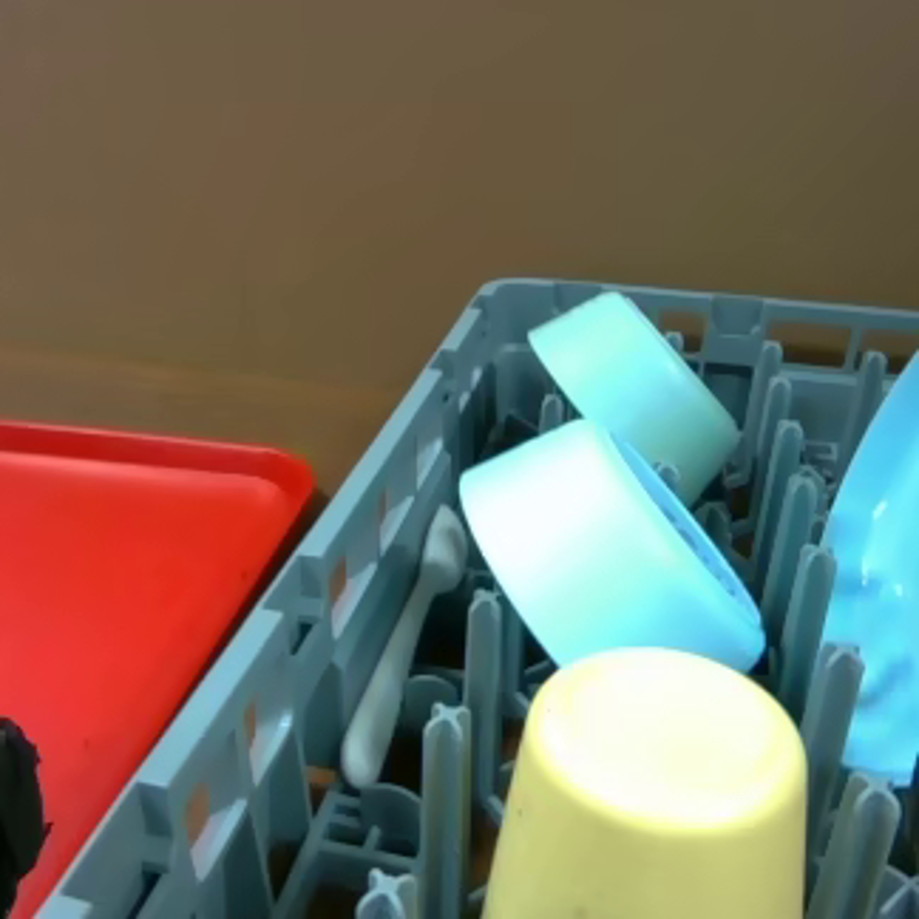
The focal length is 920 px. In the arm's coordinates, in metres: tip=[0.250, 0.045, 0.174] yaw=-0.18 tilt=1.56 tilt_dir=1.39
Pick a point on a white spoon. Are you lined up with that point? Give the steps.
White spoon: pixel (392, 665)
Where the gripper would land, going straight down: below the picture
Offset right in the picture ≈ -0.026 m
Offset up in the picture ≈ 0.201 m
Picture right, in the arm's axes = (cos(yaw), sin(yaw)) = (cos(-0.18), sin(-0.18)) = (0.984, -0.179)
Picture up, in the arm's axes = (-sin(yaw), cos(yaw)) = (0.179, 0.984)
Move = offset right × picture right + offset up × picture up = -0.026 × (0.984, -0.179) + 0.201 × (0.179, 0.984) = (0.010, 0.202) m
Target = tip + move = (0.250, 0.045) + (0.010, 0.202) = (0.260, 0.247) m
Length of the move = √(0.010² + 0.202²) = 0.202 m
Lined up (within 0.02 m)? 0.202 ≥ 0.02, so no
